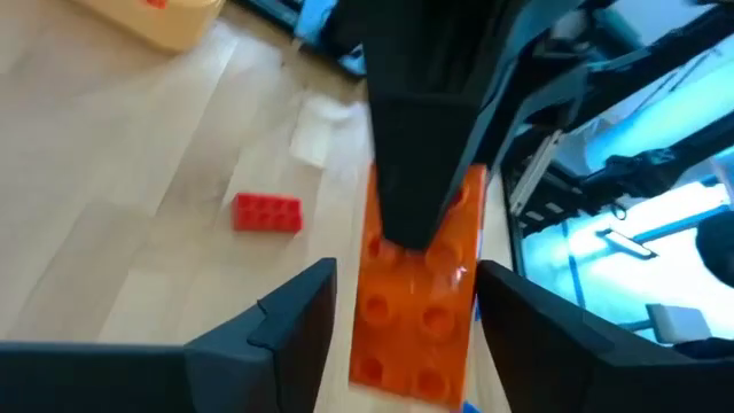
Operator: Would the small orange plastic studded block at column 416, row 285 lead if the small orange plastic studded block at column 416, row 285 and the red block at column 264, row 212 got reeled in toward the camera together?
Robot: yes
Operator: Were the photo printed and hung upside down on a wall, which of the small orange plastic studded block at column 416, row 285 or the red block at column 264, row 212 would be seen nearer the floor?
Robot: the red block
Operator: In a mirrored, selfie-style preview of this shot, which way from the small orange plastic studded block at column 416, row 285 is the red block at column 264, row 212: left or right?
Robot: right
Operator: If the small orange plastic studded block at column 416, row 285 tows the red block at column 264, row 212 behind it, which way is the pair heading in the image, left or right?
Robot: right
Operator: If someone wrongly assumed the small orange plastic studded block at column 416, row 285 and the red block at column 264, row 212 were equally far from the camera, would they underestimate or overestimate how big the small orange plastic studded block at column 416, row 285 is compared with the red block at column 264, row 212?
Robot: overestimate
